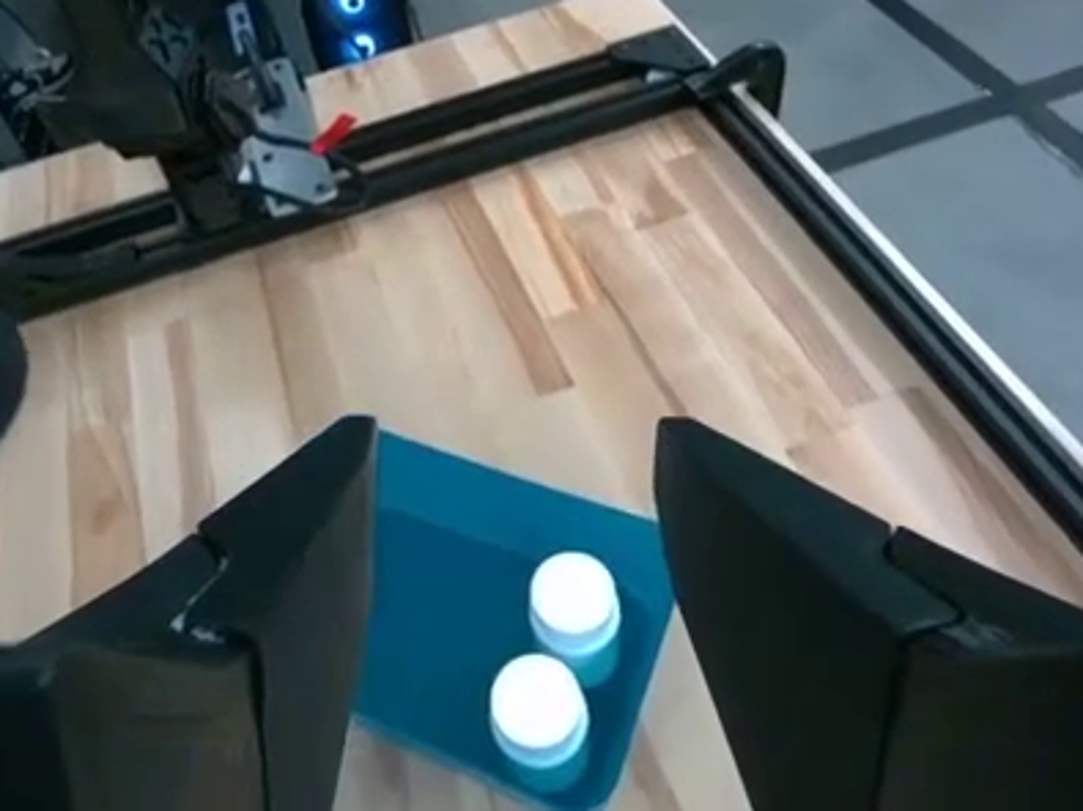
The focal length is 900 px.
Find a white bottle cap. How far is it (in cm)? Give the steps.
Position in the image: (538, 702)
Edge pixels: (492, 712), (585, 712)
Apparent size = 585 − 492 = 93 px
Real size ≈ 3.6 cm
Depth = focal length × real size ÷ apparent size = 900 × 3.6 ÷ 93 = 34.8 cm
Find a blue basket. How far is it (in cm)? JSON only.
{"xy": [470, 524], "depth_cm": 47.5}
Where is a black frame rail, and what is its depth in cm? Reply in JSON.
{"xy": [111, 250], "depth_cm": 64.2}
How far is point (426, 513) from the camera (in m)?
0.489
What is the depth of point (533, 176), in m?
0.659
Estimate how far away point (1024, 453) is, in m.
0.455
